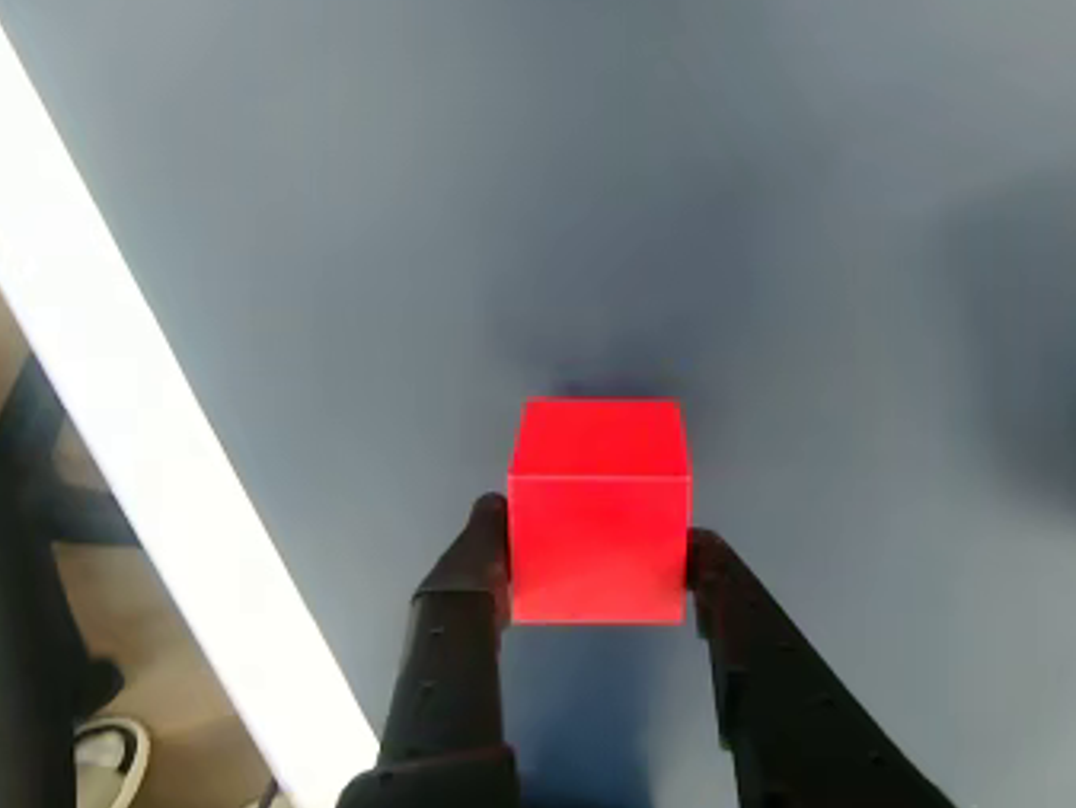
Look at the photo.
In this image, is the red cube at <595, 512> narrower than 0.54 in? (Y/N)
N
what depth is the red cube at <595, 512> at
The photo places the red cube at <595, 512> at a depth of 5 in.
